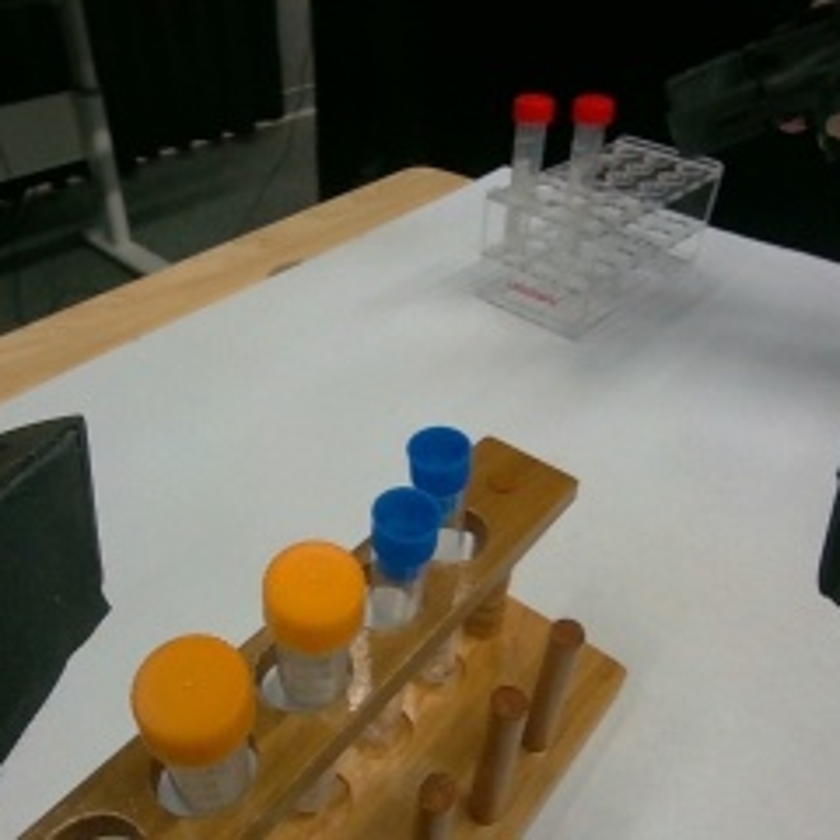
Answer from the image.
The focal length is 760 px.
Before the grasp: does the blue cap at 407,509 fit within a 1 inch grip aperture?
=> Yes
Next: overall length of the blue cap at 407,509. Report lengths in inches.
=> 0.8
